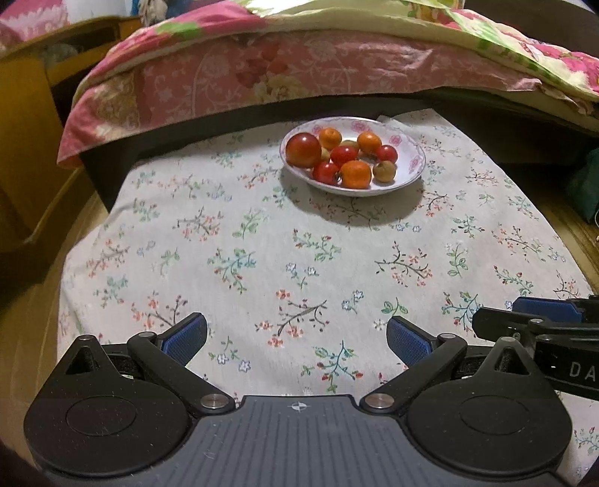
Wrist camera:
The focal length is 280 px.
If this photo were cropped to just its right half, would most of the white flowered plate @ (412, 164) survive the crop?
yes

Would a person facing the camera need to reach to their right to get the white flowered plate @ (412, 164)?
no

